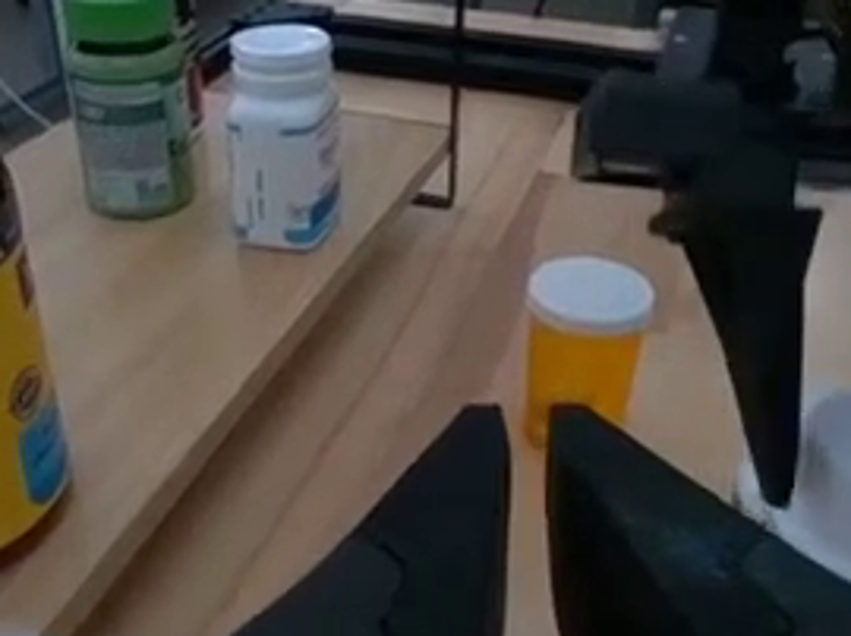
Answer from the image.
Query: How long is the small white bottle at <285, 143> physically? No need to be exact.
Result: 4 in
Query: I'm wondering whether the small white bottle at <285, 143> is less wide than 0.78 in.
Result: no
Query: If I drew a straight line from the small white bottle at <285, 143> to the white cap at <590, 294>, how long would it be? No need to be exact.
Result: 5 in
